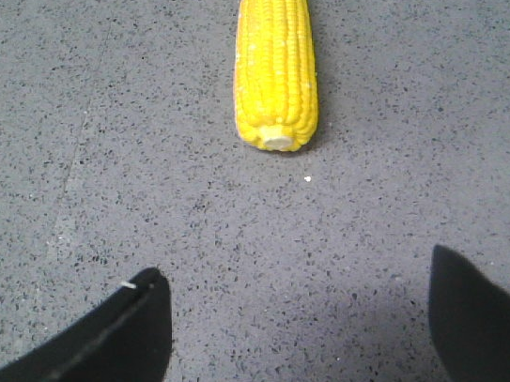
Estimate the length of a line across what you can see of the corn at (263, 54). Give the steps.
Physical size ≈ 4.8 cm
Opposite edges: (236, 54), (313, 54)
Apparent size = 313 - 236 = 77 px
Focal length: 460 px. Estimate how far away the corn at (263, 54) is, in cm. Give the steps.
Depth = focal length · physical size / apparent size = 460 · 4.8 / 77 = 28.7 cm
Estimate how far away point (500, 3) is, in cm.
35.4
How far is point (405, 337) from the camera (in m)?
0.242
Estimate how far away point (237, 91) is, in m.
0.277
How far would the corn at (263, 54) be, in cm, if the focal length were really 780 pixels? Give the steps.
Depth = focal length · physical size / apparent size = 780 · 4.8 / 77 = 48.6 cm
